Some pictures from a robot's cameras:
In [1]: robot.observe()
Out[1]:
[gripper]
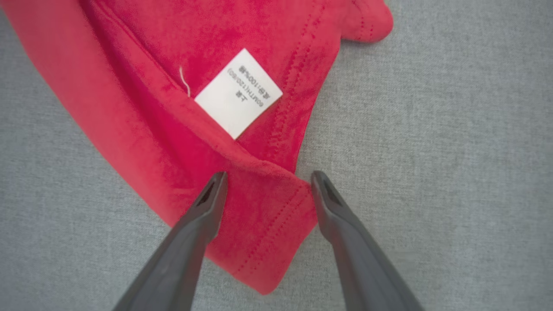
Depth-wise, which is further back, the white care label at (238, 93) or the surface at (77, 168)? It's the surface at (77, 168).
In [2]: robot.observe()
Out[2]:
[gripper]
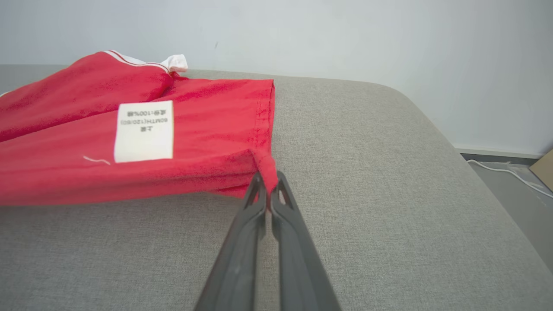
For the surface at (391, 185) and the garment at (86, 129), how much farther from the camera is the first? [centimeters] Looks like 3.8 cm.
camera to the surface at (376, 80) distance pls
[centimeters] Maybe 58.8 cm.
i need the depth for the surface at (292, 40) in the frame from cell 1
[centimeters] It's about 9.9 cm away.
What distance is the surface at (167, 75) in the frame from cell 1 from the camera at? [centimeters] About 10.0 cm.
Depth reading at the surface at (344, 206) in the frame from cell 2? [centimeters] Its depth is about 21.5 cm.
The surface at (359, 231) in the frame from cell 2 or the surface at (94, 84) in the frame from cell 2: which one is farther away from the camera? The surface at (94, 84) in the frame from cell 2 is more distant.
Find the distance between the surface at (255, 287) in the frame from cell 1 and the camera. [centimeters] 10.4 cm from the camera.
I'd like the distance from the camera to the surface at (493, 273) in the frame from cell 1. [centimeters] Depth: 10.5 cm.
